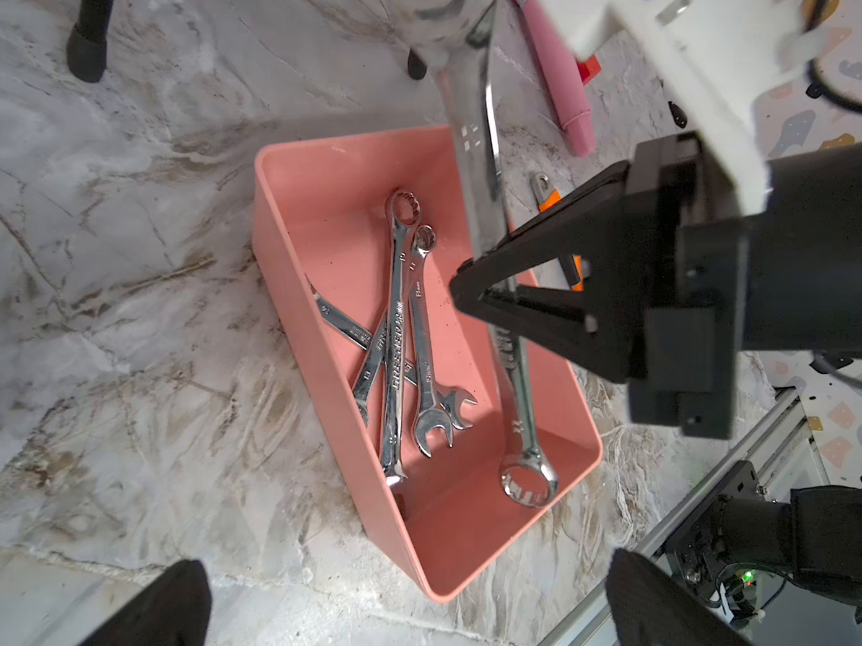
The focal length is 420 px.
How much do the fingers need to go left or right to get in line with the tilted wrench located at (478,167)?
Something like 2.6 cm right.
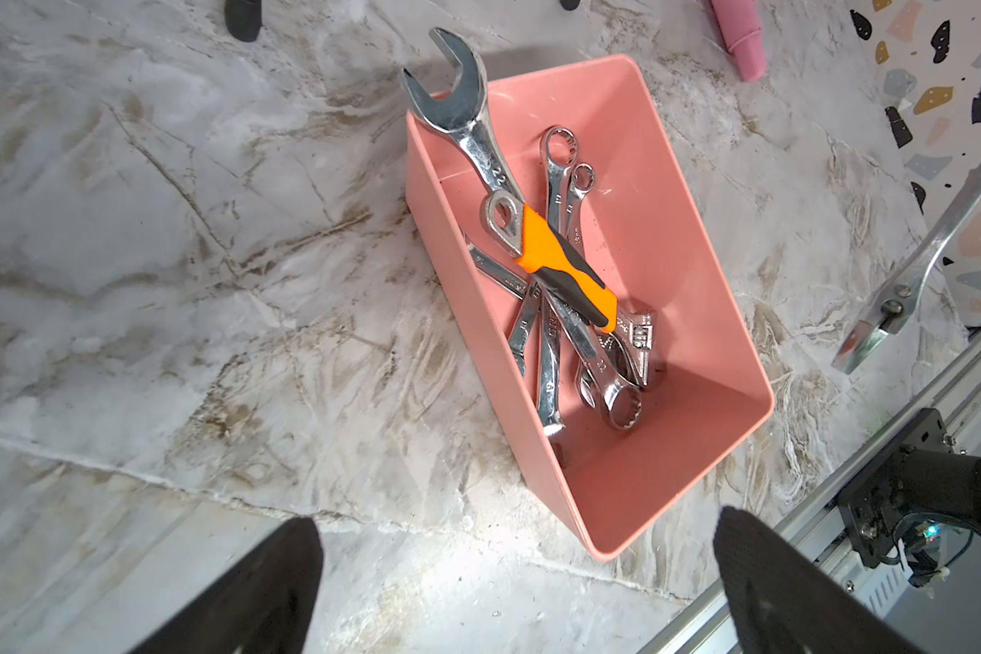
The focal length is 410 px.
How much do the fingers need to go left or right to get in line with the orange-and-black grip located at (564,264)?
Something like 2.4 cm right.
